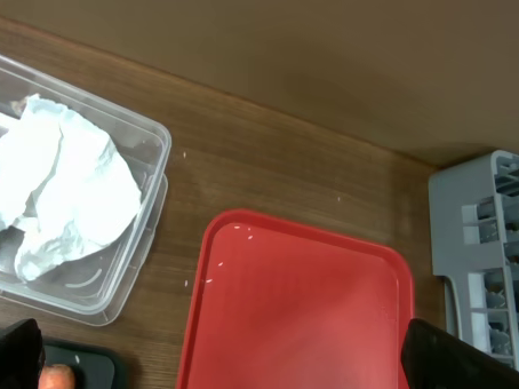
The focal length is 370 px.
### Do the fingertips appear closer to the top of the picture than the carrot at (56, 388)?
yes

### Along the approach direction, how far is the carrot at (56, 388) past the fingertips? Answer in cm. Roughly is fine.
15 cm

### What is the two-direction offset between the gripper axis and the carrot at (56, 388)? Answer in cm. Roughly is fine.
15 cm to the left, 22 cm down

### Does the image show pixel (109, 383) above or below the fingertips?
below

